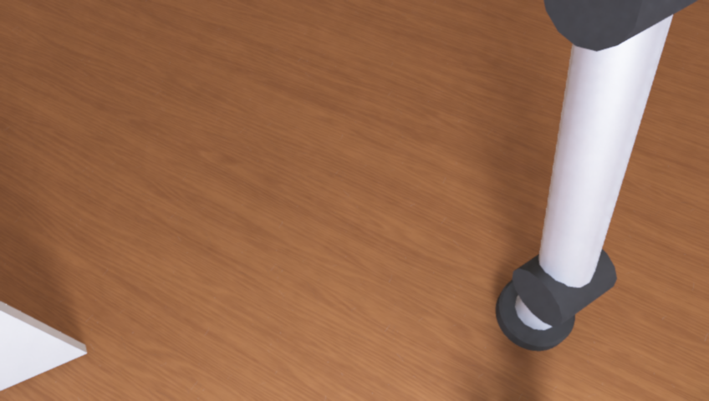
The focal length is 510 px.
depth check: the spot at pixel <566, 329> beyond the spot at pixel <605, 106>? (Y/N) Y.
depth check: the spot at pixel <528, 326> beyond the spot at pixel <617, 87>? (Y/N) Y.
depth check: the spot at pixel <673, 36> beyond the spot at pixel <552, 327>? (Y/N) Y.
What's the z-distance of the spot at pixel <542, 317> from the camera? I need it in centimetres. 66.1
